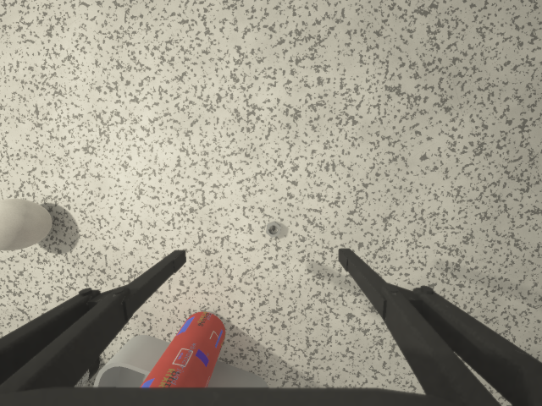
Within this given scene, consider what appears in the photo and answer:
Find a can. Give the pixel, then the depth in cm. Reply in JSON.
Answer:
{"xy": [190, 353], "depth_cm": 18.9}

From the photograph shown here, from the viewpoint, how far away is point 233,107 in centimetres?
22.9

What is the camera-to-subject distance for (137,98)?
233mm

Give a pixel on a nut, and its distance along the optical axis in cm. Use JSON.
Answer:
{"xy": [273, 233], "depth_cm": 23.5}

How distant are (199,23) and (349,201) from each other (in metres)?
0.258

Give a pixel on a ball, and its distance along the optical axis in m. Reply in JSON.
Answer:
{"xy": [22, 223], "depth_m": 0.211}

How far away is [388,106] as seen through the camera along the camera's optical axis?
0.221 metres

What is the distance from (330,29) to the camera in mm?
216

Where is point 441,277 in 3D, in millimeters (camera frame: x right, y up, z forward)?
(198, -87, 236)

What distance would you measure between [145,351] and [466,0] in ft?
1.697

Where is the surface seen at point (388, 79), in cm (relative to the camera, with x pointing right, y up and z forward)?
(12.6, 13.3, 21.8)

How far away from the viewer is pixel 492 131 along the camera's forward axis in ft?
0.716

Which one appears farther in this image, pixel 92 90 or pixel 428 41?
pixel 92 90

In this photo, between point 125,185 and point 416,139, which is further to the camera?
point 125,185

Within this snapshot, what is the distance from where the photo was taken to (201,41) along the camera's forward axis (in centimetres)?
22.4

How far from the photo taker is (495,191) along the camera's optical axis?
8.81 inches

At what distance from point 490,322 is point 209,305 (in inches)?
13.13

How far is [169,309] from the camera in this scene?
256 mm

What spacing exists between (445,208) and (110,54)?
0.416 m
